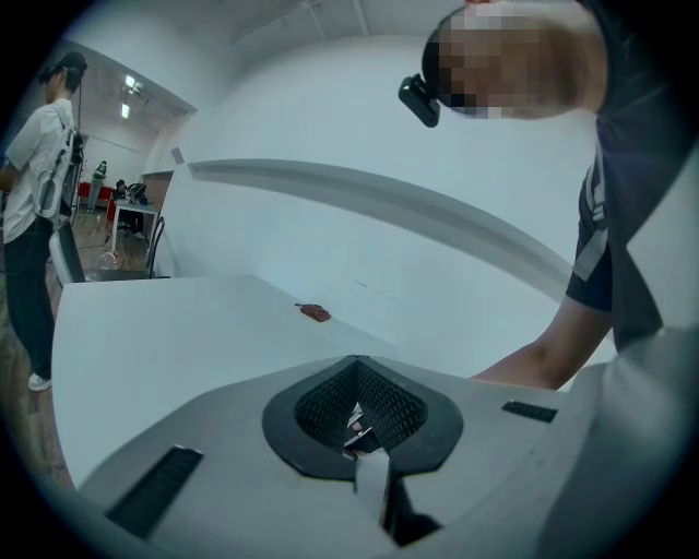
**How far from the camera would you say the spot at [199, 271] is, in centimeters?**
115.6 cm

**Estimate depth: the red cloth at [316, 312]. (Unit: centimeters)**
82.9 cm

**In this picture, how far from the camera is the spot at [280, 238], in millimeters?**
906 mm

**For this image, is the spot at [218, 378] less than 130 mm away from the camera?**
no

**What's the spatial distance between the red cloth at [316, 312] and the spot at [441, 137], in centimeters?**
101.6 cm

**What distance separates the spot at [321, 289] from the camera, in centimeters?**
84.3 cm

